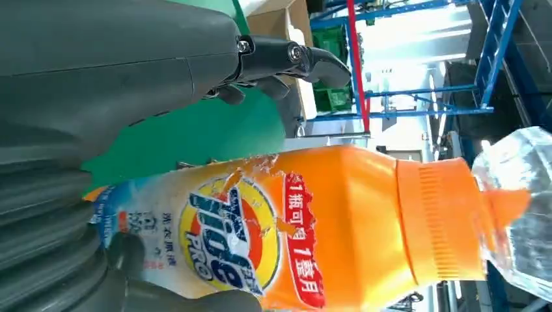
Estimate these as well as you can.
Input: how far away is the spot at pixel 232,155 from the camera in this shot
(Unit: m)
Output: 0.644 m or so.
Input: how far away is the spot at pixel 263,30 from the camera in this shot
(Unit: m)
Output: 0.706 m or so.
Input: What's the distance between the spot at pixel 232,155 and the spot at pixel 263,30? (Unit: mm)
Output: They're about 329 mm apart.
